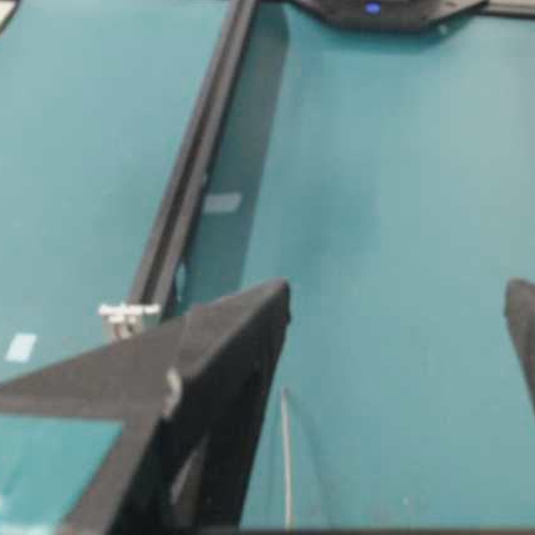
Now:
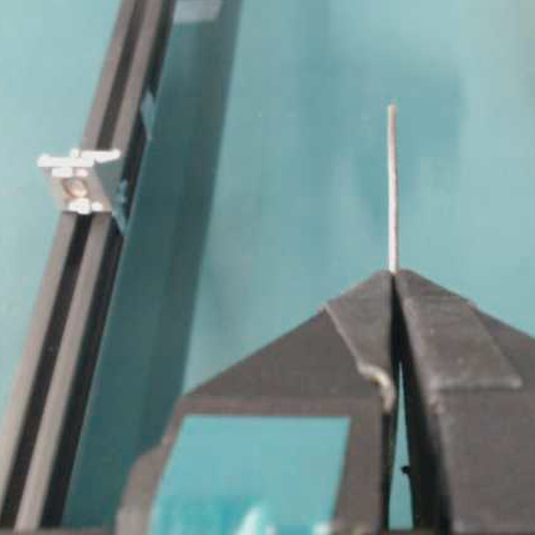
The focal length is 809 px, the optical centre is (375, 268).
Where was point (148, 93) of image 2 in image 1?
[182, 264]
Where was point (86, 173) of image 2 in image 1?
[135, 320]
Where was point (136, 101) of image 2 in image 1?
[172, 269]
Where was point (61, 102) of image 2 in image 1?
[107, 272]
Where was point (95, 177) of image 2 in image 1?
[142, 324]
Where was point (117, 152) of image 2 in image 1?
[157, 306]
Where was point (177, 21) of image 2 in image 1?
[206, 212]
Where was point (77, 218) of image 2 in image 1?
hidden
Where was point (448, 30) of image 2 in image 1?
[425, 224]
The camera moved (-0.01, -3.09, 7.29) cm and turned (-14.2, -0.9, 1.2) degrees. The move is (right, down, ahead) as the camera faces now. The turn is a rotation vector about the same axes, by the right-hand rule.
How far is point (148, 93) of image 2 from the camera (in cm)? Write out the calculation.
Match in image 1: (182, 264)
Lens distortion: small
Corrected for the turn = (182, 264) rotated by (14.2, 0.9, -1.2) degrees = (187, 64)
Disparity in x = 187 - 148 = 39 px
Pixels from centre = 187 - 375 = -188 px
Depth = (focal length * move right - pixels from centre * move ahead) / disparity = (809 * (-0.01) - (-188) * 7.29) / 39 = (-8.09 - (-1370.52)) / 39 = 1362.43 / 39 = 34.9 cm
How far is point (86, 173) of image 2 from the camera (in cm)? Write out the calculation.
Match in image 1: (135, 320)
Lens distortion: small
Corrected for the turn = (135, 320) rotated by (14.2, 0.9, -1.2) degrees = (145, 123)
Disparity in x = 145 - 86 = 59 px
Pixels from centre = 145 - 375 = -230 px
Depth = (focal length * move right - pixels from centre * move ahead) / disparity = (809 * (-0.01) - (-230) * 7.29) / 59 = (-8.09 - (-1676.7)) / 59 = 1668.61 / 59 = 28.3 cm
